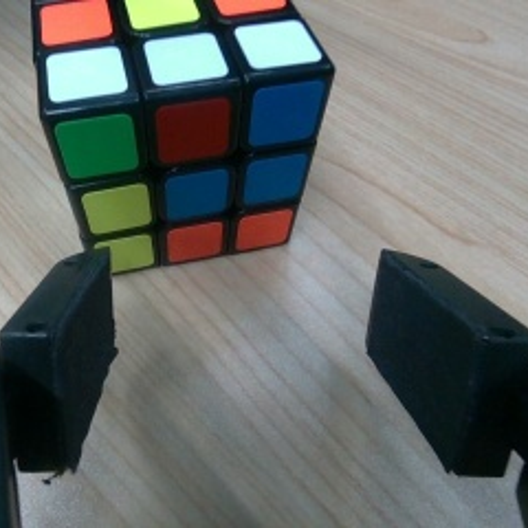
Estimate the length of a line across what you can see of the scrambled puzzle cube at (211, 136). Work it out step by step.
Actual span ≈ 5.5 cm
Endpoints: (47, 136), (315, 136)
Span in pixels = 315 - 47 = 268 px
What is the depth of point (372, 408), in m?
0.110
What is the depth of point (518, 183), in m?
0.147
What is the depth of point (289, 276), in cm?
13.0
